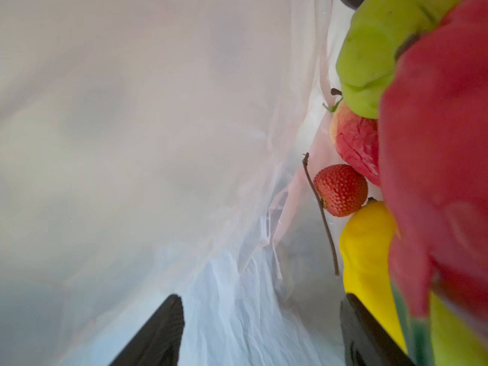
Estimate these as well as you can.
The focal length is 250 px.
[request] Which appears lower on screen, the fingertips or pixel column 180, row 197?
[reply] the fingertips
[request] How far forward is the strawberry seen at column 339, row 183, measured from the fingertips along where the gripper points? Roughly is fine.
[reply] 10cm
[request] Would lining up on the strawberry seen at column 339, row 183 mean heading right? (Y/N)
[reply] Y
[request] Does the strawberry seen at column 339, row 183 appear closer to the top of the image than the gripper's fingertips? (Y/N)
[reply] Y
